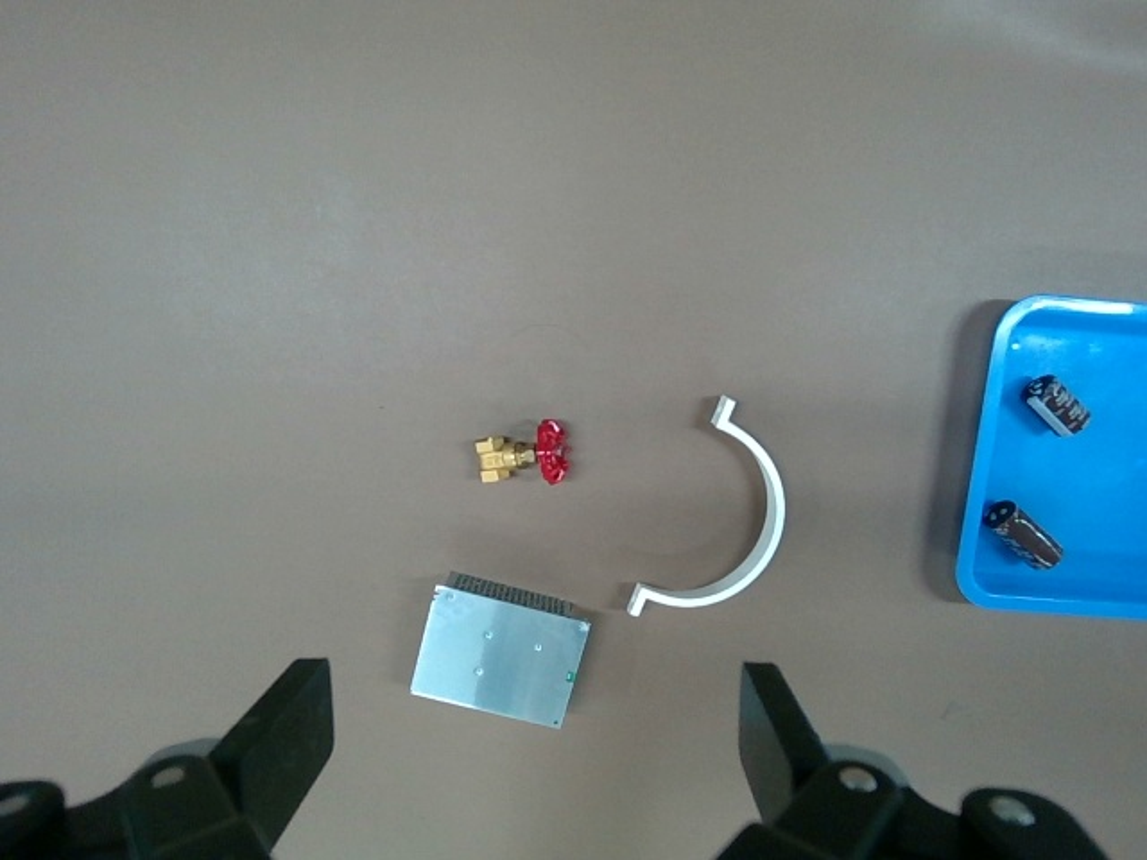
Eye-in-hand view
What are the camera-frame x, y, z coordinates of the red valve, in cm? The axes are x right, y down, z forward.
(-2.2, 0.8, 54.3)

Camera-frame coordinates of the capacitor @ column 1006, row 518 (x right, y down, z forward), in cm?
(35.8, 6.8, 57.8)

